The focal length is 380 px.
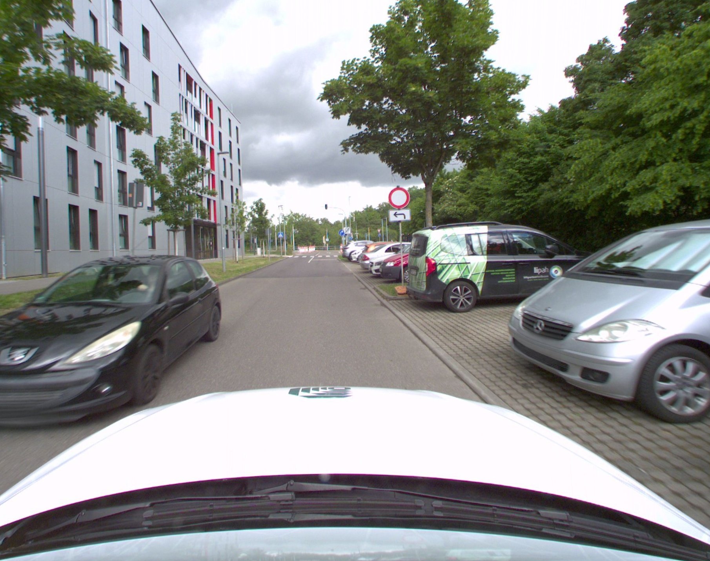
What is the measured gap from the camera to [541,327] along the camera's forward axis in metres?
4.11

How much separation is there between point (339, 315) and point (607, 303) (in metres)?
5.37

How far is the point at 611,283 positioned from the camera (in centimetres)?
397

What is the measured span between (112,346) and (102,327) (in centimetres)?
32

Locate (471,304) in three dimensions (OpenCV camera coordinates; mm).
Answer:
(2372, 467, 8363)

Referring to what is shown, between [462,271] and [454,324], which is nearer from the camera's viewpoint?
[454,324]

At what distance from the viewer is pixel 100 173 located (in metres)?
20.2

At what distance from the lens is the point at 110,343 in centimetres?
353

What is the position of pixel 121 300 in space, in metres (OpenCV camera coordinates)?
(-2.75, 0.24, 4.22)

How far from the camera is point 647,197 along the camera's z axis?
10369 millimetres

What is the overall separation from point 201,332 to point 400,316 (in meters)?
4.12

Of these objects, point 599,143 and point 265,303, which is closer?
point 265,303

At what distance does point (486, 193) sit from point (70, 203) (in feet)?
81.1

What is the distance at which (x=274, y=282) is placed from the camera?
15741 millimetres

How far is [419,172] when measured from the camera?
12.7m

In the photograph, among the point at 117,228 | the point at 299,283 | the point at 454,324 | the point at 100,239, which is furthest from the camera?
the point at 117,228

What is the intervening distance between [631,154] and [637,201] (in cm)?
204

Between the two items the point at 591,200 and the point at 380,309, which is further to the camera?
the point at 591,200

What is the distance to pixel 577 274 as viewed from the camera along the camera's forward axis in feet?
15.0

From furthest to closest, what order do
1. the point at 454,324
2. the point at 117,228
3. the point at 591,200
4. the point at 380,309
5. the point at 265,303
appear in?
the point at 117,228 > the point at 591,200 > the point at 265,303 > the point at 380,309 > the point at 454,324

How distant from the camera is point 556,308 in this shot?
4.08m

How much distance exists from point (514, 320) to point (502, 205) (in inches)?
709

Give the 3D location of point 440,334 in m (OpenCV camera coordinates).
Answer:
(1.35, 0.85, 6.55)
